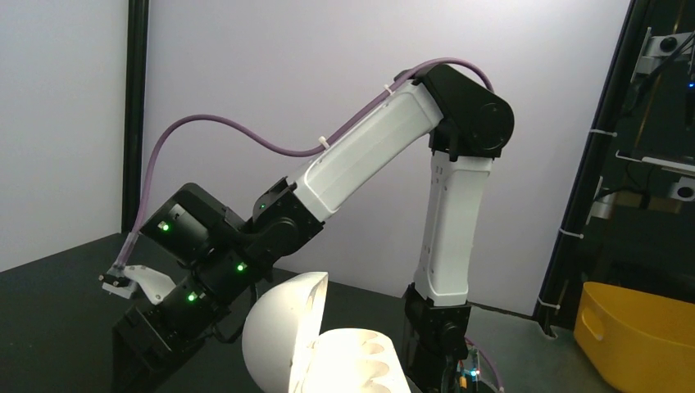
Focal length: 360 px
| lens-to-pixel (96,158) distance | 788 mm |
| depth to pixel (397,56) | 746 mm |
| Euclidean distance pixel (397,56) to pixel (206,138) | 480 mm |
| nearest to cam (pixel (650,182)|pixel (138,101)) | pixel (650,182) |
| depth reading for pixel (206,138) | 849 mm |
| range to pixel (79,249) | 744 mm |
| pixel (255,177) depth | 844 mm |
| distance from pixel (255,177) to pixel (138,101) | 332 mm |
